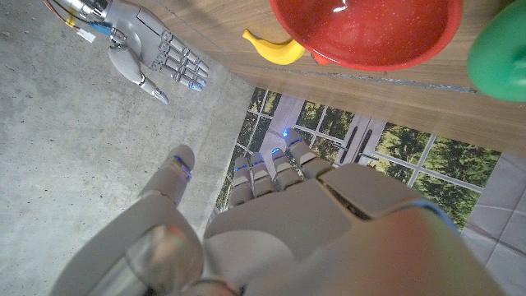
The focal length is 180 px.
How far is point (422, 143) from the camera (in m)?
0.492
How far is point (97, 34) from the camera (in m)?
0.626
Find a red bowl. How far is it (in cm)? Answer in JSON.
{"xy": [366, 34], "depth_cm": 21.5}
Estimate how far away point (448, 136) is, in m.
0.446
